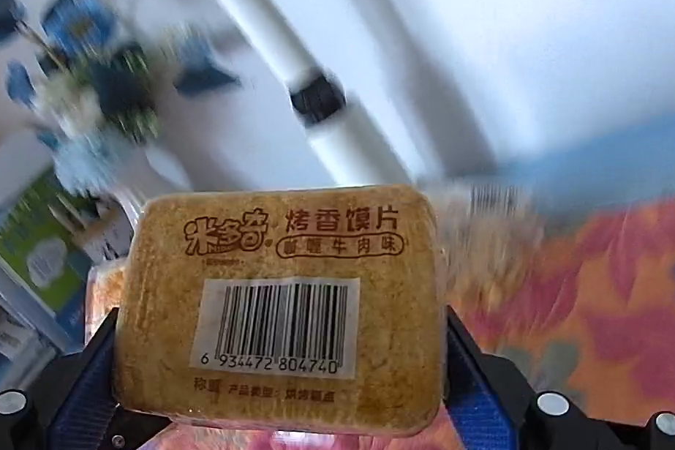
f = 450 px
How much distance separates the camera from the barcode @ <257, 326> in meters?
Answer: 0.087
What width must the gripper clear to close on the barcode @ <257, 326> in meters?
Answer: 0.019
